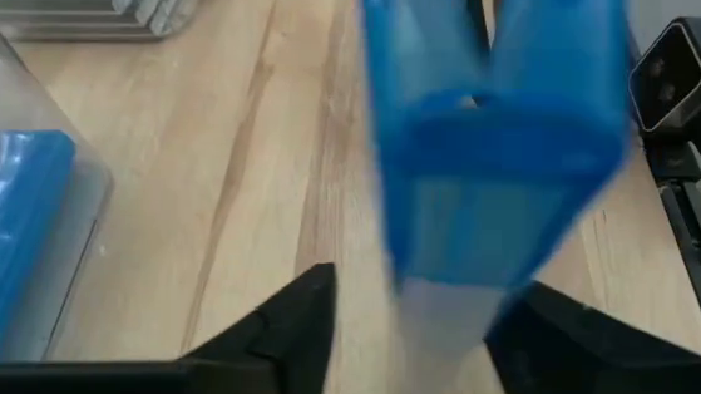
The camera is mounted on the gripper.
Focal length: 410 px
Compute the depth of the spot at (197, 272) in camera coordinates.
Around 20.5 centimeters
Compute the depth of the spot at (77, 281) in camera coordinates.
Around 20.8 centimeters
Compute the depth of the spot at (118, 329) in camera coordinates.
Around 19.3 centimeters
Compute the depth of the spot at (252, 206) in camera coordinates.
Around 22.3 centimeters
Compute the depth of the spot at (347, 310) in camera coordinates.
Around 19.0 centimeters
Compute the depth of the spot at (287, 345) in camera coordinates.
Around 6.4 centimeters
